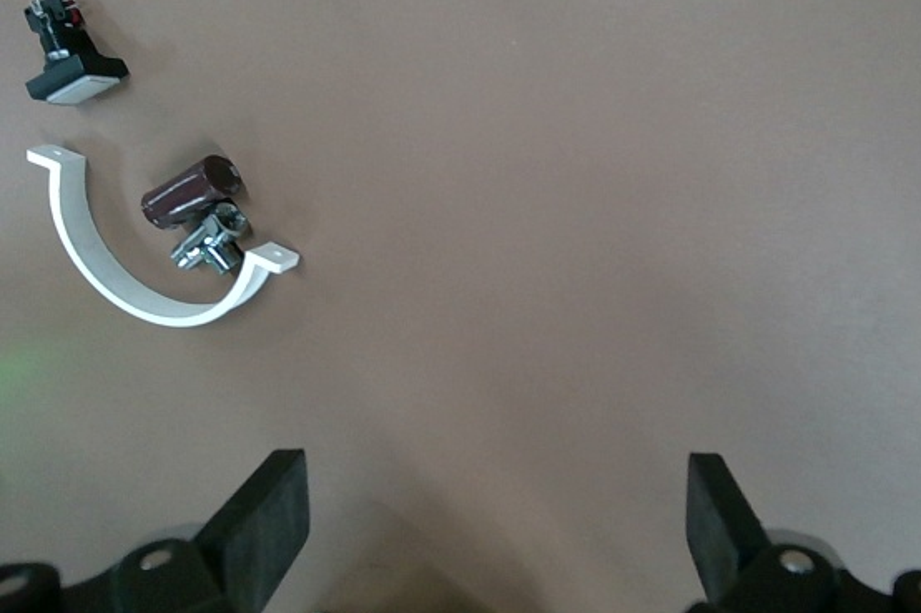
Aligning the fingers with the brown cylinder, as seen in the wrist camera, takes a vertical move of 7.9cm up.
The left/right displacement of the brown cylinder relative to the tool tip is 20.5cm to the left.
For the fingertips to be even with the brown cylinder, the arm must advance 25.7cm.
